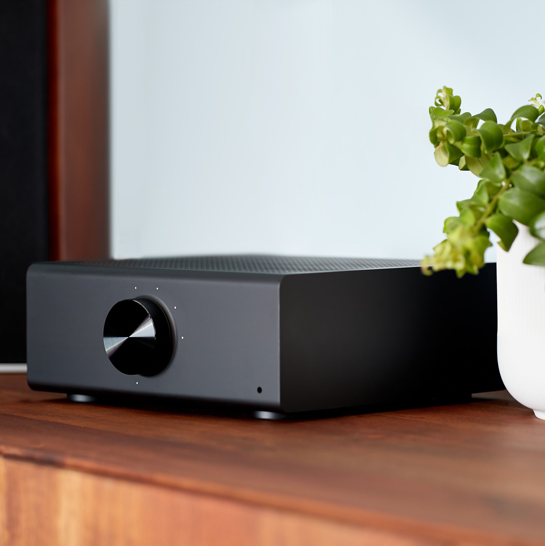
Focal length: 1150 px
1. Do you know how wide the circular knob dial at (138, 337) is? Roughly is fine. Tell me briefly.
Around 6cm, I'd say.
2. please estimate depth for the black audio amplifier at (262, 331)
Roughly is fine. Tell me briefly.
Estimated at 81cm.
